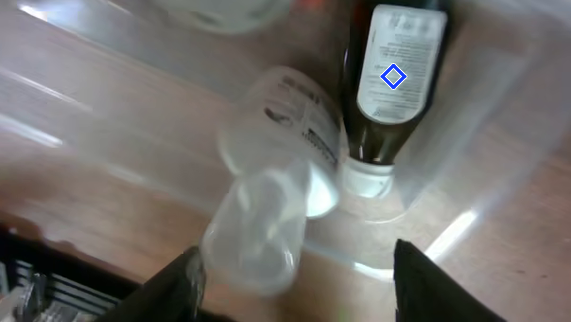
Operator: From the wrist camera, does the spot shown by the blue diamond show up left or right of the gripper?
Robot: right
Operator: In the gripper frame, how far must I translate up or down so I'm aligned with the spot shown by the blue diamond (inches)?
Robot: 1.6 up
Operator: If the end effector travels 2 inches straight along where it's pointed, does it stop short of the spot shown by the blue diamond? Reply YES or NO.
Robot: YES.
